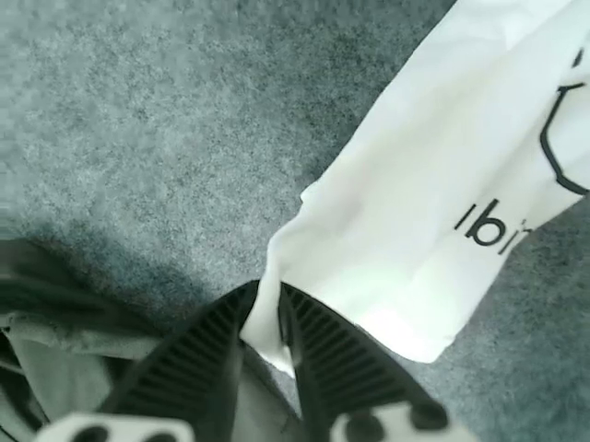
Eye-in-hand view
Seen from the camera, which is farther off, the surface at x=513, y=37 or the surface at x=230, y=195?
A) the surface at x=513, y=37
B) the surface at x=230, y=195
B
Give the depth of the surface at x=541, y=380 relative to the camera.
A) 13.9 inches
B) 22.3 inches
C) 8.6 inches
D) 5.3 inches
C
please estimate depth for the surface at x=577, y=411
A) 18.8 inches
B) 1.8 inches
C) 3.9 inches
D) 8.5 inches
D
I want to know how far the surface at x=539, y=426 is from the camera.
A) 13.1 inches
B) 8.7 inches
B
